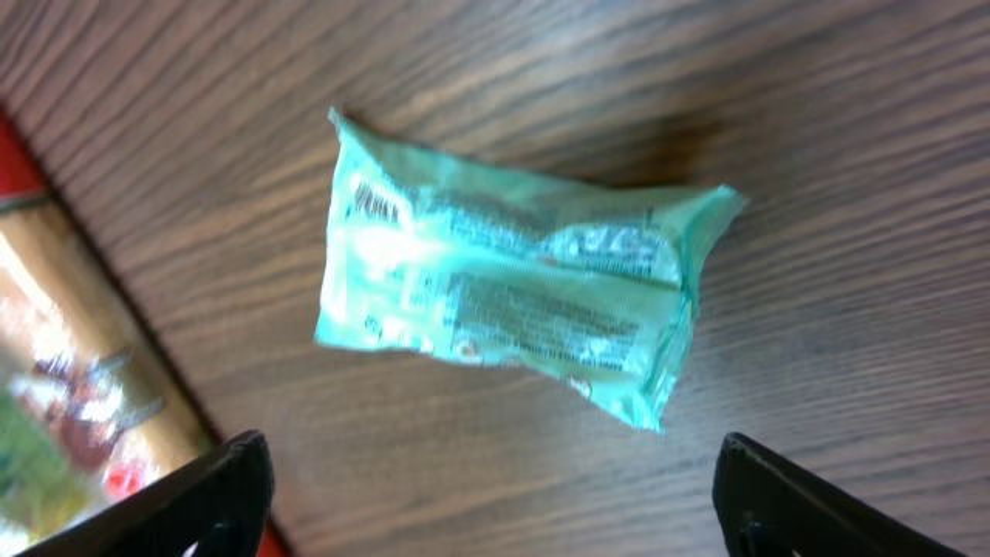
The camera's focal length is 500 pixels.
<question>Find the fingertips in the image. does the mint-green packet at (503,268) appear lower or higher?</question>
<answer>Higher.</answer>
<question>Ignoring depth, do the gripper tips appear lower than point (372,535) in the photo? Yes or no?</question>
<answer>No.</answer>
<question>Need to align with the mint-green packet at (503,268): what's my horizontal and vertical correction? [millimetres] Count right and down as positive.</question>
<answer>[+4, -9]</answer>
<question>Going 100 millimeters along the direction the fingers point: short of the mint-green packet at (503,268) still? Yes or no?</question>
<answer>No.</answer>
